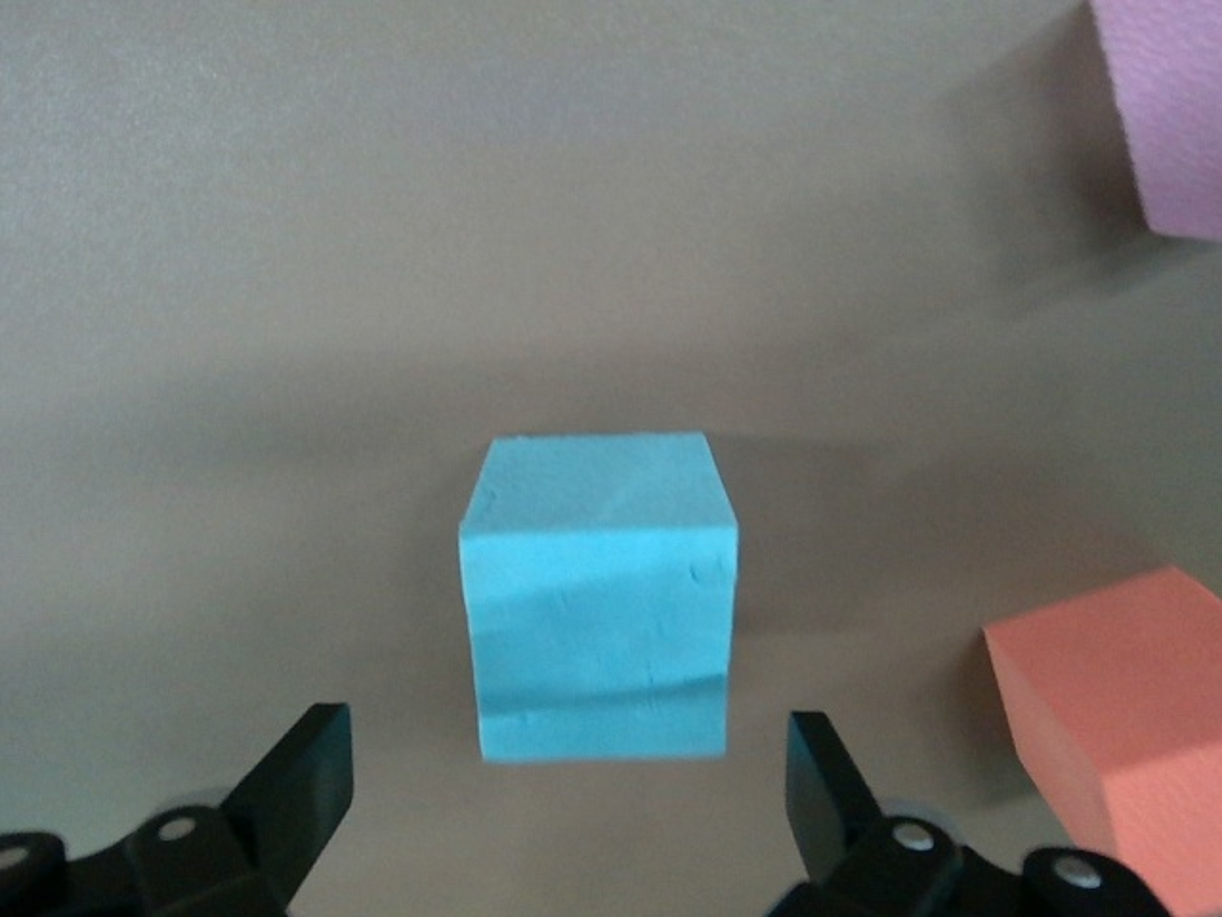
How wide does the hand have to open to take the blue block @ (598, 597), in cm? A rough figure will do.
Around 6 centimetres, I'd say.
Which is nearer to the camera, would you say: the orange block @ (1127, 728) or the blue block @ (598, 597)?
The blue block is in front.
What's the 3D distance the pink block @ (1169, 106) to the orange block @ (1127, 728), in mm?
Somewhere around 146 millimetres.
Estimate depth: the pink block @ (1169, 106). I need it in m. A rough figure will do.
Approximately 0.16 metres.
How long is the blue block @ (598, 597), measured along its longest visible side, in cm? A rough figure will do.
close to 8 centimetres
